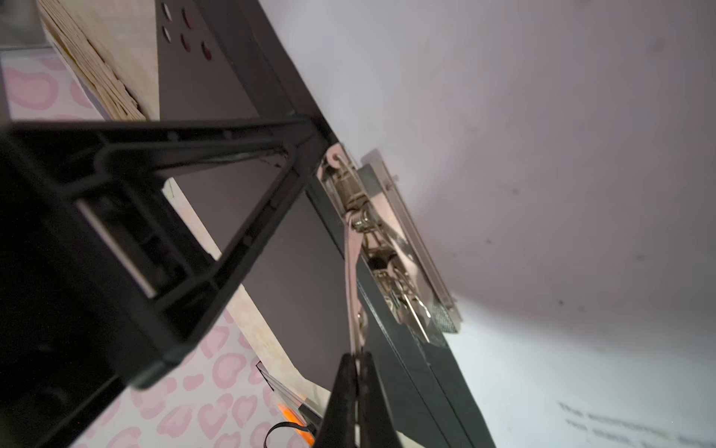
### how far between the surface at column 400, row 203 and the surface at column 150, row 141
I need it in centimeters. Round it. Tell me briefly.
About 8 cm.

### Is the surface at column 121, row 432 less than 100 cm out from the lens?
yes

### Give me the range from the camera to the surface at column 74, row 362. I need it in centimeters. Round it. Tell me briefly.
Roughly 6 cm.

